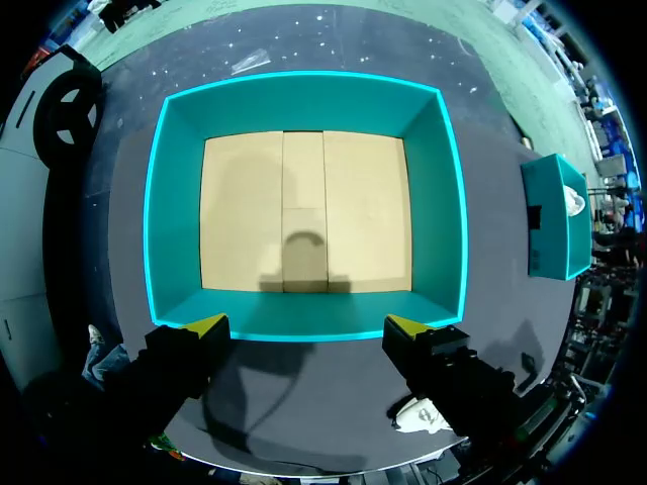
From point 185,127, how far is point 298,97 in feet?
0.58

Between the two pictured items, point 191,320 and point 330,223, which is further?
point 330,223

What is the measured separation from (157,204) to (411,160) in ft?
1.24

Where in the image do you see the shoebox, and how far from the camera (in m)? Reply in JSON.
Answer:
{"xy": [304, 91], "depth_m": 0.226}

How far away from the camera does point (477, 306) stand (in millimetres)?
345

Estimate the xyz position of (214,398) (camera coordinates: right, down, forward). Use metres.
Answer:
(-0.218, 0.337, 0.330)

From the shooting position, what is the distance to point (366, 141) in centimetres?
32.8

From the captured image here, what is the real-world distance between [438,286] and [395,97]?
0.862 feet

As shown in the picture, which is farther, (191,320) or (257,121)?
(257,121)

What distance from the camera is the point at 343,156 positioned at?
32.7 cm

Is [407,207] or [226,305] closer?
[226,305]

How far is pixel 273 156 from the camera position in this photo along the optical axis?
324mm

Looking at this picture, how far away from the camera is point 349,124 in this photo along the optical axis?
305 mm

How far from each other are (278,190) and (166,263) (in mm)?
199

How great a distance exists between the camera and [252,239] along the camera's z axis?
1.068ft

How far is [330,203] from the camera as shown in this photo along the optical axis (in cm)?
32.9

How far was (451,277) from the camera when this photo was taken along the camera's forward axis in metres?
0.22

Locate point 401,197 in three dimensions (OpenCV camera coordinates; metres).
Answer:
(0.143, -0.074, 0.333)
